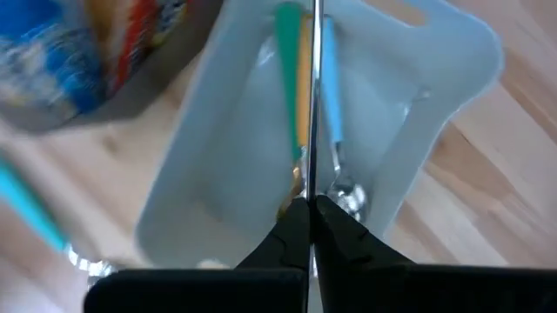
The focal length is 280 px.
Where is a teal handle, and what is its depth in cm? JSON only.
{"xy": [283, 31], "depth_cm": 20.5}
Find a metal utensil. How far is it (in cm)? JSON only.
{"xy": [345, 192], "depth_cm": 20.5}
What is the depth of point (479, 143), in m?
0.221
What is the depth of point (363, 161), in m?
0.222
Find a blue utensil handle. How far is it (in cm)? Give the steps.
Pixel: (18, 196)
Opposite edges: (19, 214), (38, 198)
Span in pixels = √((38 - 19)² + (214 - 198)²) = 25 px
Physical span ≈ 2.0 cm
Depth = focal length · physical span / span in pixels = 280 · 2.0 / 25 = 22.4 cm
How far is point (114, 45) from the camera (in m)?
0.168
